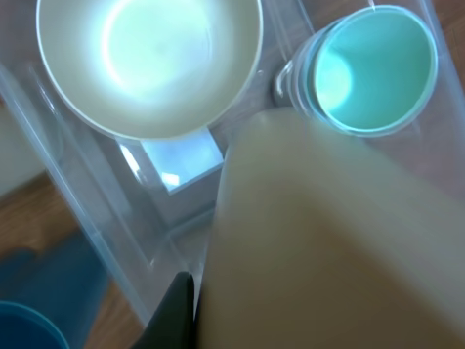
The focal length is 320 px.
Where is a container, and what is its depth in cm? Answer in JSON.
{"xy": [146, 221], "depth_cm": 36.2}
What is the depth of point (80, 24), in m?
0.268
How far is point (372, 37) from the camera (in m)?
0.226
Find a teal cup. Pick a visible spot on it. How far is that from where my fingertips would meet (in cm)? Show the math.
Where the fingertips would meet: at (199, 286), depth ≈ 9.5 cm
Teal cup: at (371, 76), depth ≈ 25.2 cm
Forward = object depth - fingertip depth = 25.2 - 9.5 = 15.7 cm
Right of the fingertips ≈ 13.6 cm
Down from the fingertips ≈ -11.2 cm
Distance = √(forward² + right² + down²) = √(15.7² + 13.6² + (-11.2)²) = 23.6 cm
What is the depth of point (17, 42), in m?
0.239
